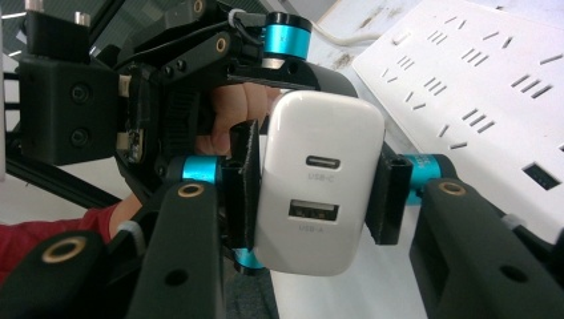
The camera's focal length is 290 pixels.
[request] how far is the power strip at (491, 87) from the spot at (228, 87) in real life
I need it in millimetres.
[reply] About 138 mm.
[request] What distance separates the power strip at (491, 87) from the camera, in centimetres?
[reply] About 15 cm.
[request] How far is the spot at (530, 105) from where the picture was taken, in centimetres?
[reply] About 13 cm.
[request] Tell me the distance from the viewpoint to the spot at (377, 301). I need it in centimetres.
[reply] About 16 cm.
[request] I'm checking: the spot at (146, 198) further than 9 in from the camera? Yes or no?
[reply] No.
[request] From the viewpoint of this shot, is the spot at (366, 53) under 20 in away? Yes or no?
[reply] Yes.
